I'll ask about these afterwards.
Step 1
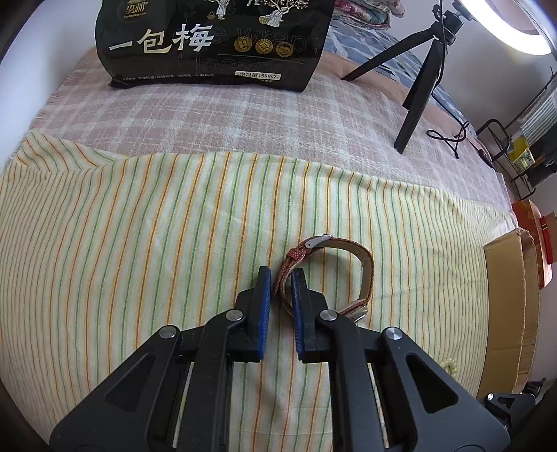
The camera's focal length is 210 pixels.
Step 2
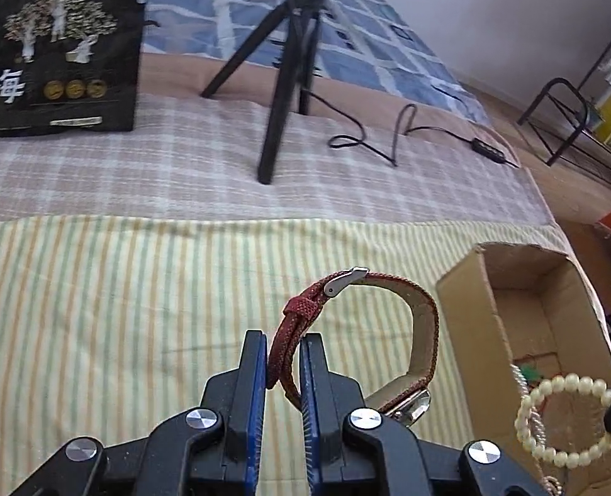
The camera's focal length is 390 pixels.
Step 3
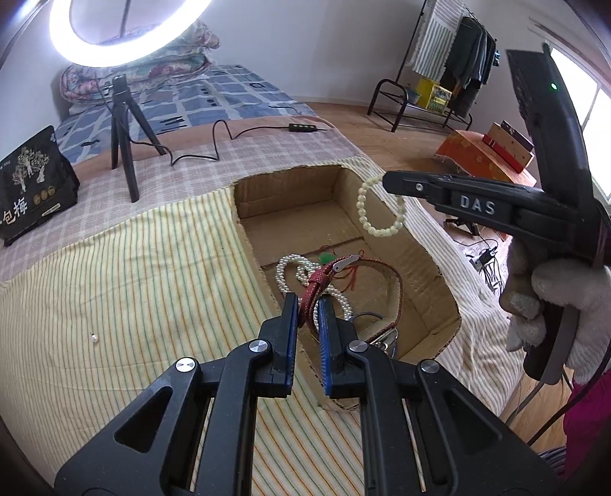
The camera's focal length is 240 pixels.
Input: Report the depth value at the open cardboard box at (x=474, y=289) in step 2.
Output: Approximately 11.2 in.
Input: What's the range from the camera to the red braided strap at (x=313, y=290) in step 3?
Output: Approximately 4.7 in.
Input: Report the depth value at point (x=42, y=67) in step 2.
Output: Approximately 9.5 in.
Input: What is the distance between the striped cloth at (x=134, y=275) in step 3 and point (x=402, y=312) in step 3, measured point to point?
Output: Approximately 12.6 in.
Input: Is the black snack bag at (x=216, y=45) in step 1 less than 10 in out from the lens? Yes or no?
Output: Yes.
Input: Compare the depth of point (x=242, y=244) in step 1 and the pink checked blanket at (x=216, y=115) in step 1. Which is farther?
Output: The pink checked blanket at (x=216, y=115) in step 1.
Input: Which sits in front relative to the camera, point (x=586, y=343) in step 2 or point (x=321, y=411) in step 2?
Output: Point (x=321, y=411) in step 2.
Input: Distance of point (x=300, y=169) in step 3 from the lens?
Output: Approximately 11.5 in.
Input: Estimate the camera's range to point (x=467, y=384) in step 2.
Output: Approximately 11.1 in.
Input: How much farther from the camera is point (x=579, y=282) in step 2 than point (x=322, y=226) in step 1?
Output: 7.8 in.
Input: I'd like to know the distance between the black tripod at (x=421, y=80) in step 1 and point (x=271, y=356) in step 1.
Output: Approximately 11.7 in.
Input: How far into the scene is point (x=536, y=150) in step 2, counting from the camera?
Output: Approximately 64.7 in.
